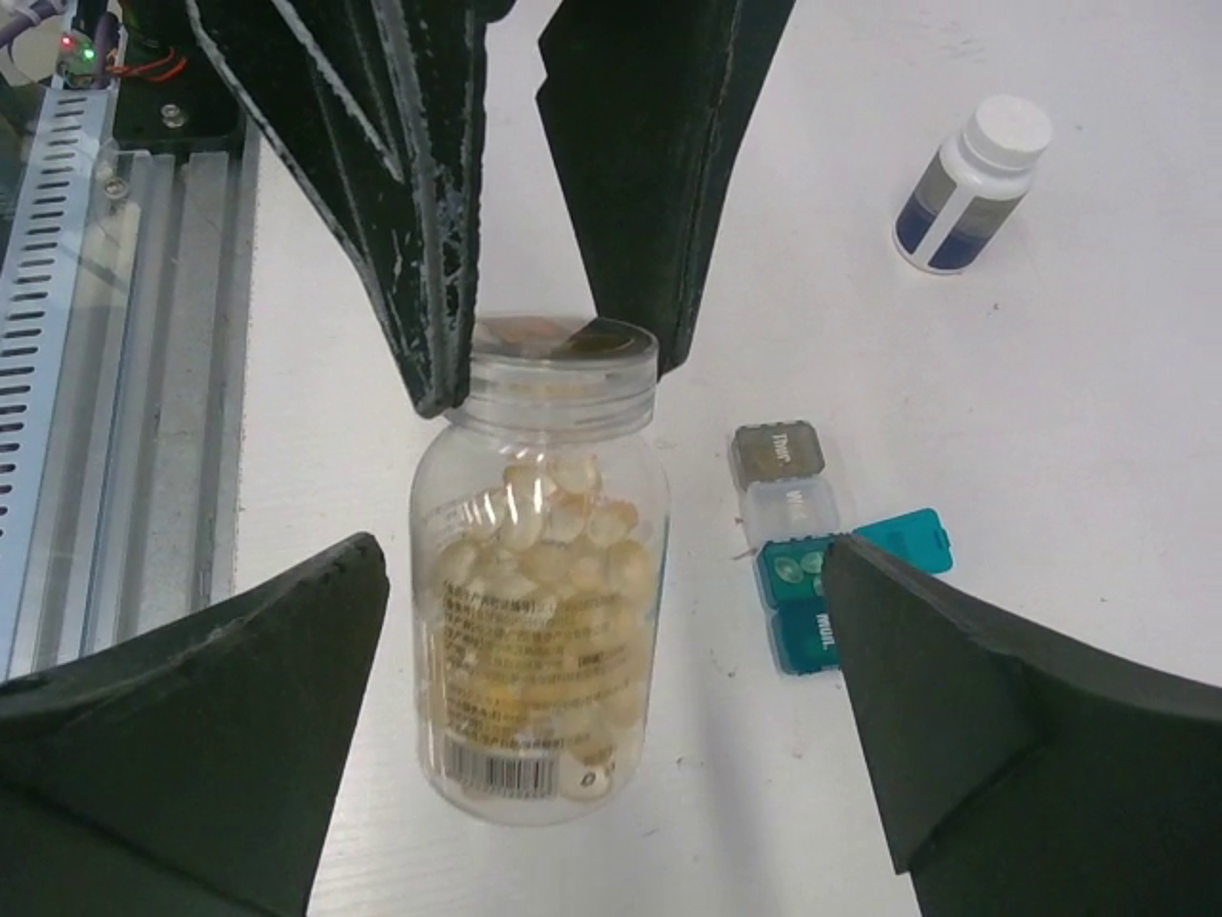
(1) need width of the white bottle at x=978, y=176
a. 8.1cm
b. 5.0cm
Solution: b. 5.0cm
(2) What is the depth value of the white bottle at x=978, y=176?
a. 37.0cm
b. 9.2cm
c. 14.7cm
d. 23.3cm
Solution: a. 37.0cm
